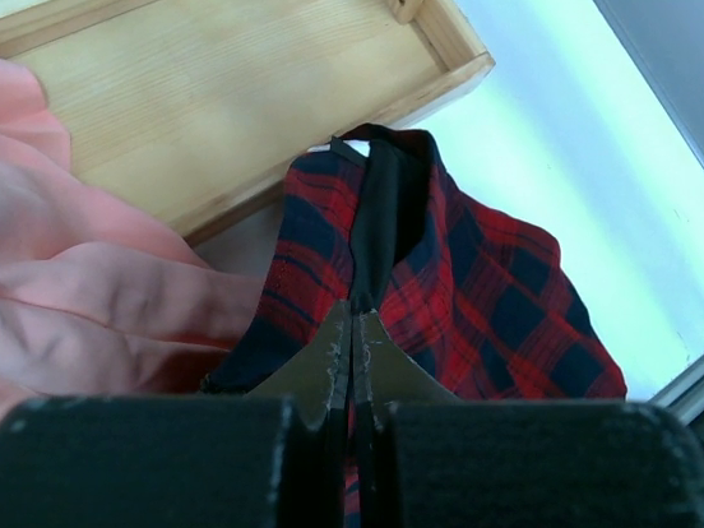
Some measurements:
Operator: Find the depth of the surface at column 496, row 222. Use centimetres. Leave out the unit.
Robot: 43
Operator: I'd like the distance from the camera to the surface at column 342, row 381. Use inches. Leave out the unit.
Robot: 4
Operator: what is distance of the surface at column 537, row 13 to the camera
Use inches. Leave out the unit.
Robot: 21
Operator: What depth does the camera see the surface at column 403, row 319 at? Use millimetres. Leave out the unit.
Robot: 269
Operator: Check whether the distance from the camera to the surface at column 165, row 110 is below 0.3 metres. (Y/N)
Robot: N
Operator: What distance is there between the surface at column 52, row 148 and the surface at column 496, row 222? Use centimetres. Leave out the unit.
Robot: 37
